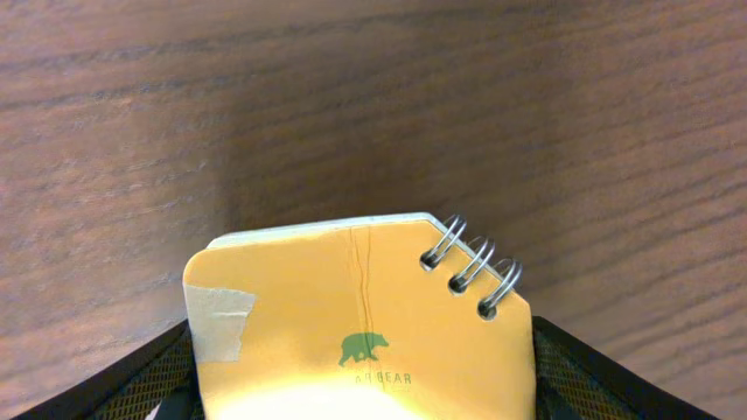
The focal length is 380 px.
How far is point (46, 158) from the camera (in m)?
0.10
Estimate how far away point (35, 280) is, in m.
0.10
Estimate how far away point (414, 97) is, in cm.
10.2
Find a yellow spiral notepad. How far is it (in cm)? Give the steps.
Location: (341, 336)
Endpoints: (188, 316), (530, 316)
Size in pixels = 530 − 188 = 342 px
Actual size ≈ 7.5 cm
Depth = focal length × actual size / size in pixels = 380 × 7.5 / 342 = 8.3 cm
